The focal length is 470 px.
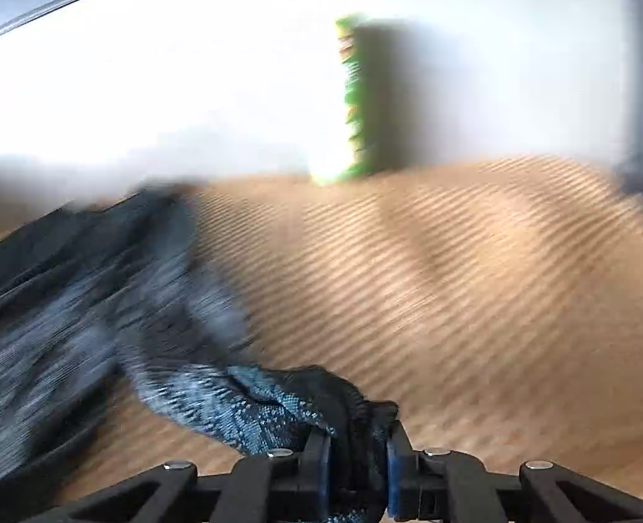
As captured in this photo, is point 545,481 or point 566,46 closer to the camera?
point 545,481

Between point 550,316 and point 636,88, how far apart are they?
0.491 metres

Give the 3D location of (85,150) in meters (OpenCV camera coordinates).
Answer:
(-0.347, -0.175, 0.621)

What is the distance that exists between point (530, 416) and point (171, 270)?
0.338 meters

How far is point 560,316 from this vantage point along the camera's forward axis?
32.2 centimetres

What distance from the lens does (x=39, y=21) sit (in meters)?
0.536

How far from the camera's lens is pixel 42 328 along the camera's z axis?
0.398 meters

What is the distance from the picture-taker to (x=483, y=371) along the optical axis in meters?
0.292

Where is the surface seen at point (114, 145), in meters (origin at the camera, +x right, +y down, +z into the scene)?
(-0.298, -0.175, 0.621)

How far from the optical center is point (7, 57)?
550 millimetres

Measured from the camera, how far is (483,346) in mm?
311

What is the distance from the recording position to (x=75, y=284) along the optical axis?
45.0 cm

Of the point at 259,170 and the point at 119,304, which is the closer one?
the point at 119,304

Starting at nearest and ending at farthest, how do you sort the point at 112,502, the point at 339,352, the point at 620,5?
the point at 112,502 < the point at 339,352 < the point at 620,5

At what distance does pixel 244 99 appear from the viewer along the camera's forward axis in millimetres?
600

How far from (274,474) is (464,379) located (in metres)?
0.230

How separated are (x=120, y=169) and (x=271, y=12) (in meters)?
0.302

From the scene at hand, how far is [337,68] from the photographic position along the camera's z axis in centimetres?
56.5

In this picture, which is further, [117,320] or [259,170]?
[259,170]

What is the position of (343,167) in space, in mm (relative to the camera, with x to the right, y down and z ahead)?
(27, -121, 594)

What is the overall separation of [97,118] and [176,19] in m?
0.177

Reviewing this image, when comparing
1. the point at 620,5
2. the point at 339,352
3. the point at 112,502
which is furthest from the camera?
the point at 620,5

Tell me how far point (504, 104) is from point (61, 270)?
601mm
